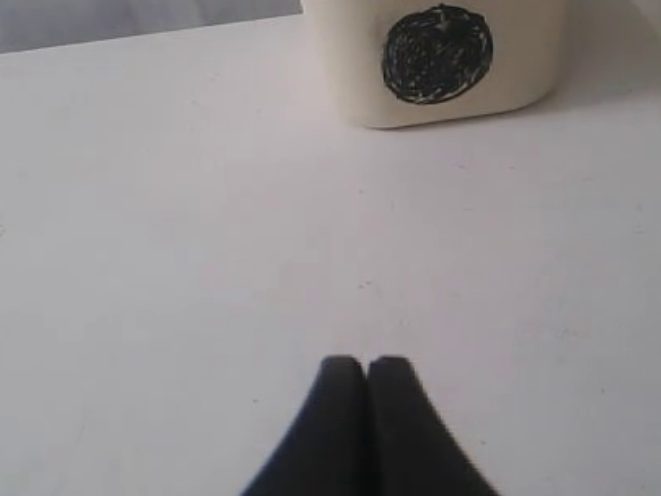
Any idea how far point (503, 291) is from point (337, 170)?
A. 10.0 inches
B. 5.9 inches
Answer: B. 5.9 inches
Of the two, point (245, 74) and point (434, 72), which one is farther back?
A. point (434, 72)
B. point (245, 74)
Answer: B. point (245, 74)
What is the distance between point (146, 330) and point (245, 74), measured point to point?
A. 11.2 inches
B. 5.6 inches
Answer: A. 11.2 inches
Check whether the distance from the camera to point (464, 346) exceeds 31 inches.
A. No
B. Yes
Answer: A. No
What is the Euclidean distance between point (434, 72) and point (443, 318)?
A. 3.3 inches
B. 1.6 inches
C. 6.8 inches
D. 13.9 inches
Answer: C. 6.8 inches
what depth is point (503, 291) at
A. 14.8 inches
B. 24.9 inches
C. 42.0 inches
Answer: A. 14.8 inches
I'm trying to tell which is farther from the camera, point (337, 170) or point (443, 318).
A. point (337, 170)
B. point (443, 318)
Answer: A. point (337, 170)
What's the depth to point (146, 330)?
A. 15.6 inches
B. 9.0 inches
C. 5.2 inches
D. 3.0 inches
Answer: A. 15.6 inches
